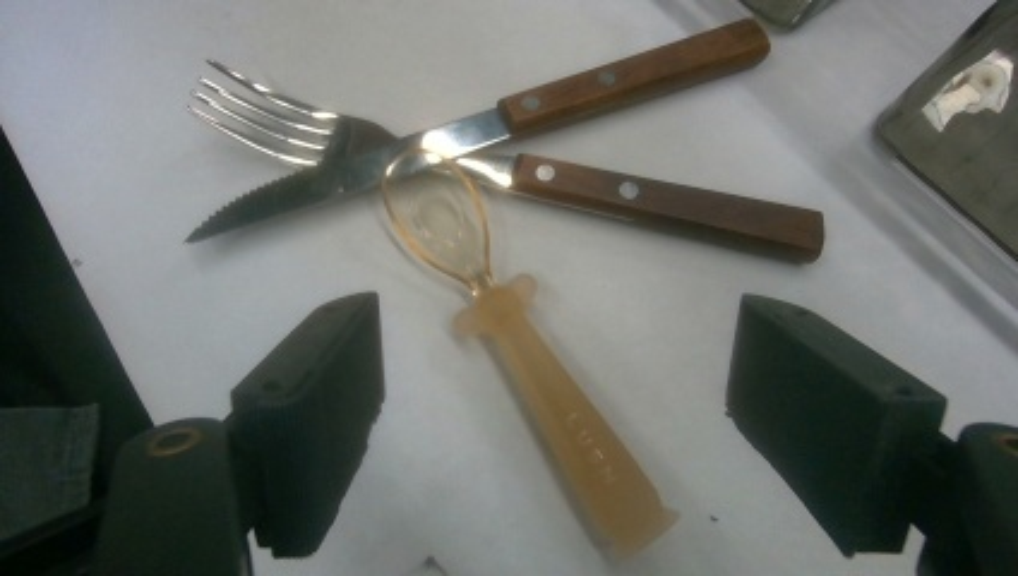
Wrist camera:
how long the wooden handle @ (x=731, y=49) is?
Probably 0.10 m.

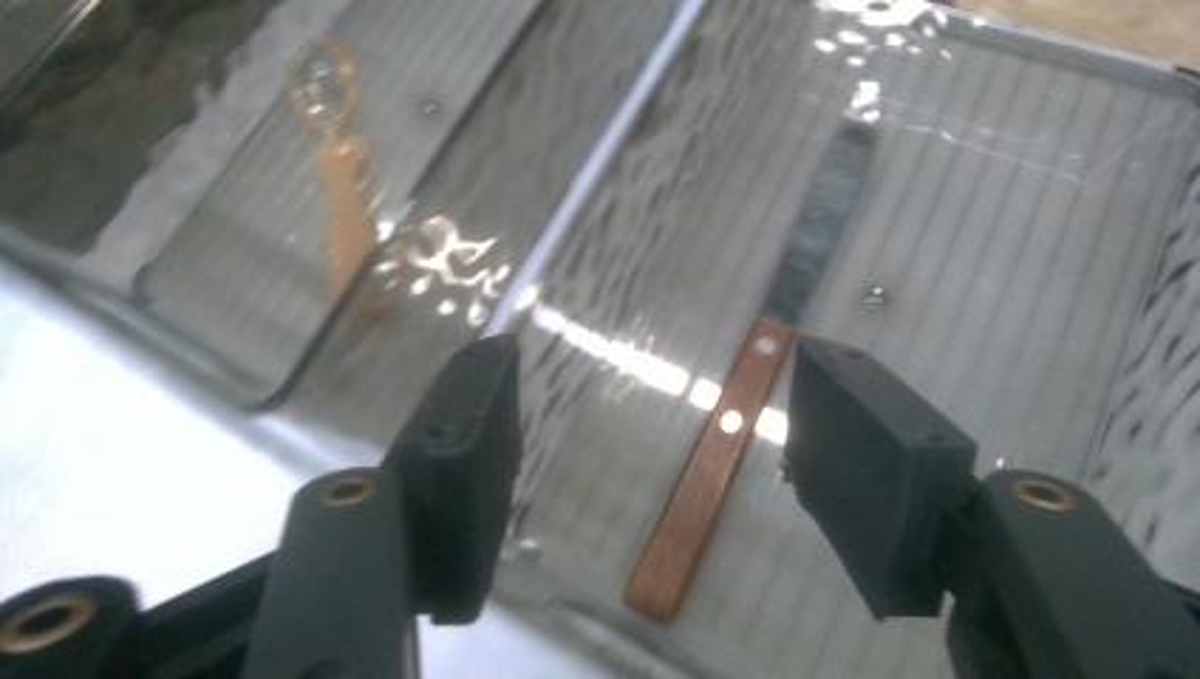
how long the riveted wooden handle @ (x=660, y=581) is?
Probably 0.10 m.

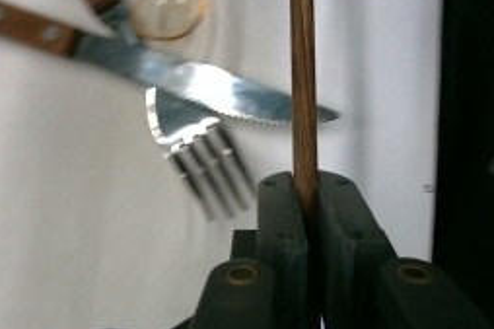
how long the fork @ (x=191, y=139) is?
Probably 0.05 m.

